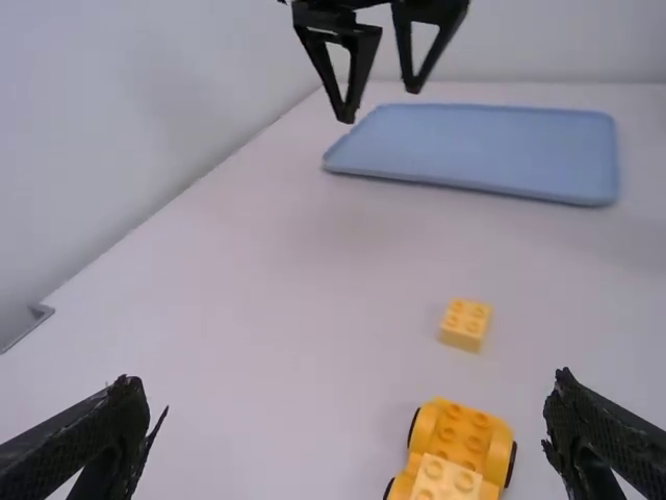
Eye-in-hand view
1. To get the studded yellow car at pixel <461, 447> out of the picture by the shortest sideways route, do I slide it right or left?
Right
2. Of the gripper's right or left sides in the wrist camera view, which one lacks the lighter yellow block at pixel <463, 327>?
Left
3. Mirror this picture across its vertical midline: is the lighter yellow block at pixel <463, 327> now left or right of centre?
Left
